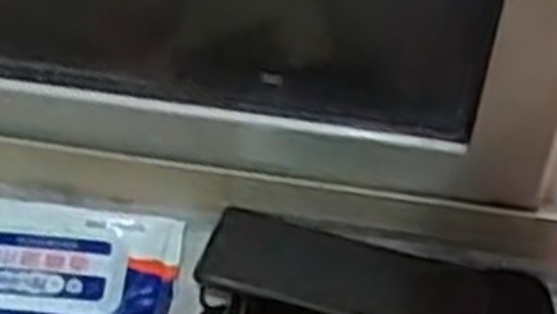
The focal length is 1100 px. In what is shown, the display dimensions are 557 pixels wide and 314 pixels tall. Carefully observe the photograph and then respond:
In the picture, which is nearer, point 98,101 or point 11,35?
point 98,101

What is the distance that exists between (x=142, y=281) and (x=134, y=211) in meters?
0.049

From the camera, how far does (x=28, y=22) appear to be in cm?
119.8

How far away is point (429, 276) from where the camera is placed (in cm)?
68.6

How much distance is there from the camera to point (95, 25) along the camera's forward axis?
1177 millimetres

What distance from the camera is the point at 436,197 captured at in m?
0.663

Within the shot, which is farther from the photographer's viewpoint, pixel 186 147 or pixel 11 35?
pixel 11 35

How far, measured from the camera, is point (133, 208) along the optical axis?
702 mm

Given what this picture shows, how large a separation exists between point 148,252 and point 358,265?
13.2cm

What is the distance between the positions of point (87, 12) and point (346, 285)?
583 mm

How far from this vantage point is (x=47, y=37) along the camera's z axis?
1.208 m

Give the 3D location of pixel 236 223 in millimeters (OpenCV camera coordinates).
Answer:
(-26, 41, 692)

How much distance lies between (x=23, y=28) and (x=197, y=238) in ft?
1.898

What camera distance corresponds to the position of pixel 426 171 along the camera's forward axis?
2.149 ft

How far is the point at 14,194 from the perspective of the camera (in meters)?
0.711

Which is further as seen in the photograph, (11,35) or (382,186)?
(11,35)

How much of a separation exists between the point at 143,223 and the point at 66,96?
0.310 feet

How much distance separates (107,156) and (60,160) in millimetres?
31

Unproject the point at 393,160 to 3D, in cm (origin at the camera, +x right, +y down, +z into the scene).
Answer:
(6.8, 0.2, 65.4)

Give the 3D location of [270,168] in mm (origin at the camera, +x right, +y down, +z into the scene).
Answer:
(-5, 7, 668)

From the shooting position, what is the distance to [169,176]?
0.682 m
